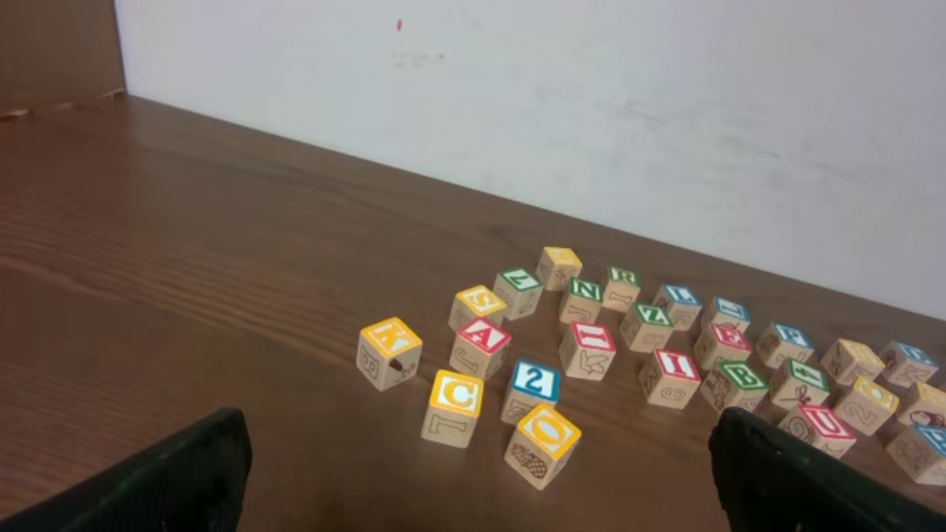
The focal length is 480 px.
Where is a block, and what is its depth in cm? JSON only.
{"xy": [547, 436], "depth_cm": 27.1}
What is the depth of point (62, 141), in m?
0.486
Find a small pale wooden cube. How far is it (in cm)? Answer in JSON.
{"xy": [668, 376], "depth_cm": 34.3}
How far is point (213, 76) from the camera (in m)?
0.605
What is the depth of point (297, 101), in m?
0.604
